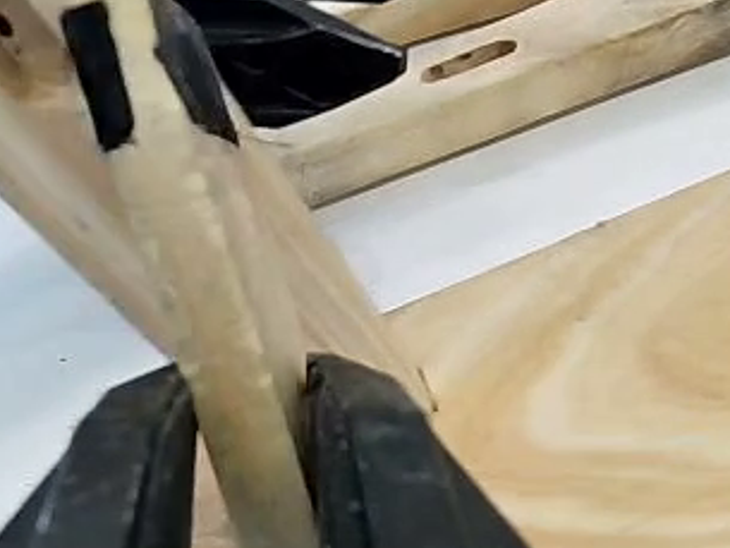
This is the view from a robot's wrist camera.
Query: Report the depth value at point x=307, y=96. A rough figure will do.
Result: I'd estimate 16cm.
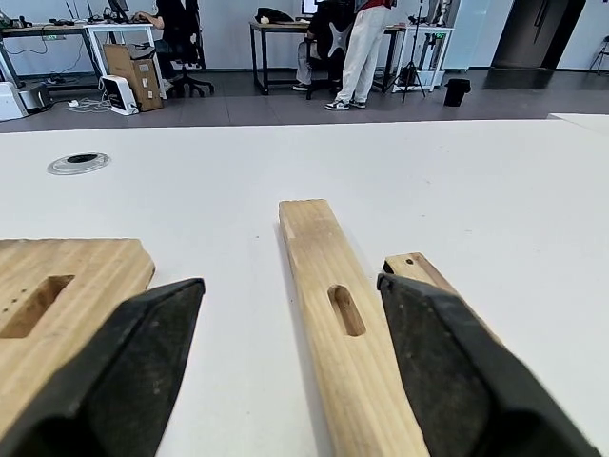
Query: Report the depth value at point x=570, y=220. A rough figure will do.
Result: I'd estimate 25cm.
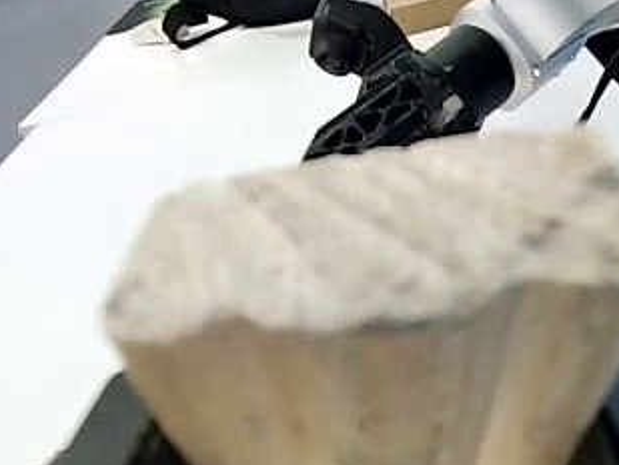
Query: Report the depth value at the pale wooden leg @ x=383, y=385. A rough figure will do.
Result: I'd estimate 5cm.
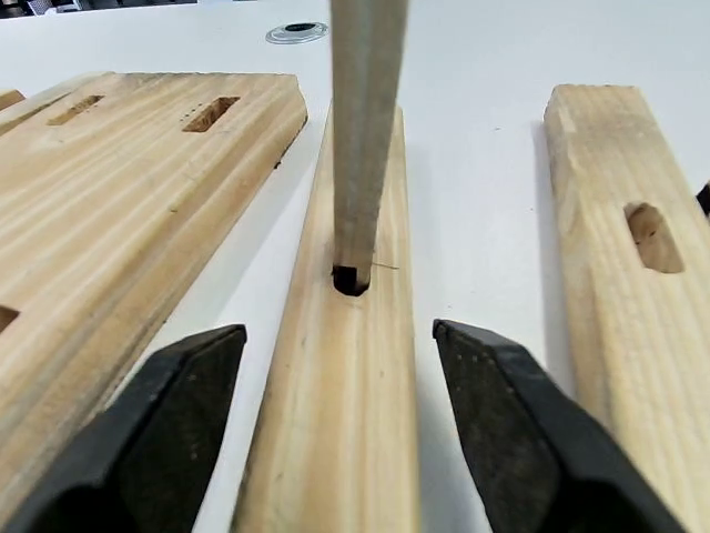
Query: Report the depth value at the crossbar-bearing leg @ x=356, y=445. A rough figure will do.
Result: I'd estimate 8cm.
